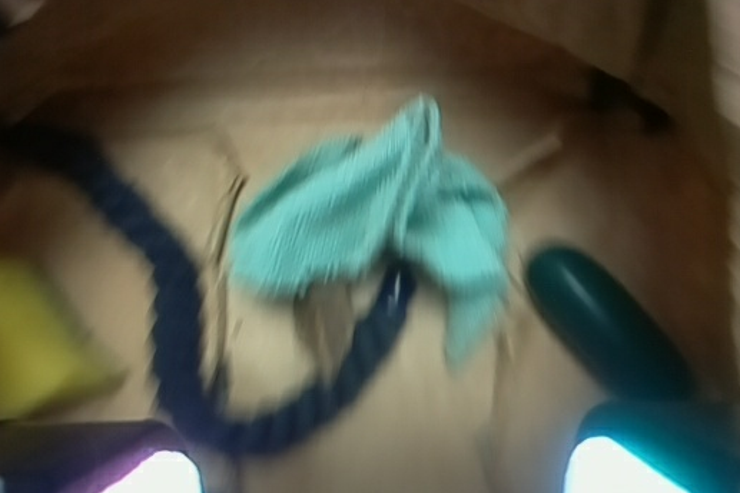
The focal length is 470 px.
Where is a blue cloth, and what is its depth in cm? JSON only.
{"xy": [377, 215], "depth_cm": 14.9}
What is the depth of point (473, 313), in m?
0.164
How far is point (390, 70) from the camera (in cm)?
18.8
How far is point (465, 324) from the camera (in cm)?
16.7
